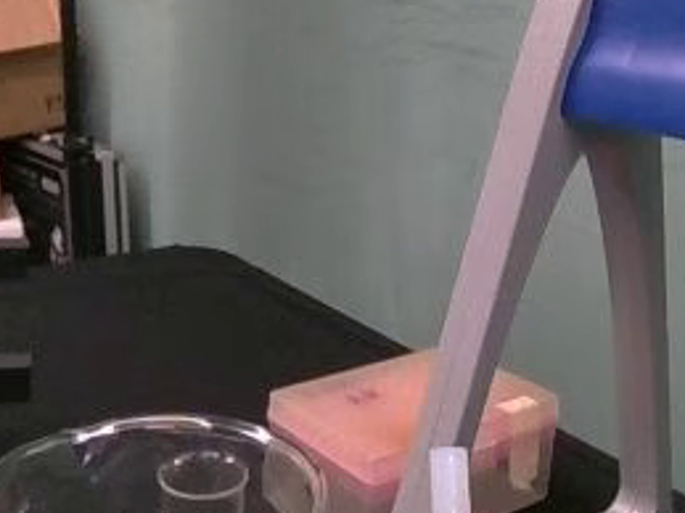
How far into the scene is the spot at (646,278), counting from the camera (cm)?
41.5
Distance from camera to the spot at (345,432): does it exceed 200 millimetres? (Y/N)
Y
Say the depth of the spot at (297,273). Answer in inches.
54.3
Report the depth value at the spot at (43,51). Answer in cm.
184.8
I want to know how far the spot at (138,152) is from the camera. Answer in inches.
70.1
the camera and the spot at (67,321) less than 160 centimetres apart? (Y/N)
Y
